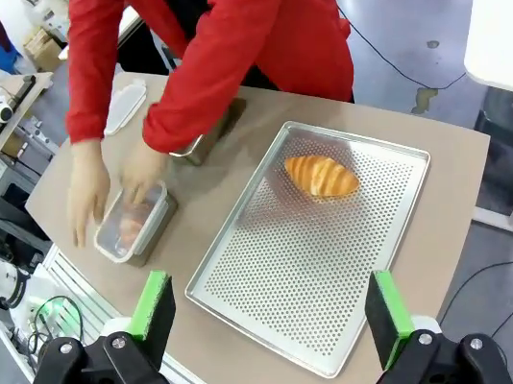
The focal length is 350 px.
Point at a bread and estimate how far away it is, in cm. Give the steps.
Location: (317, 175)
Endpoints: (290, 176), (355, 176)
Size in the image = 355 - 290 = 65 px
Actual size ≈ 11.7 cm
Depth = focal length × actual size / size in the image = 350 × 11.7 / 65 = 63.0 cm
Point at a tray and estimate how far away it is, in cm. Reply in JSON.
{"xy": [289, 263], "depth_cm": 56.9}
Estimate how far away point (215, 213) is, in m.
0.680
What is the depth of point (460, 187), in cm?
52.6
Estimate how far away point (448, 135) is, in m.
0.583
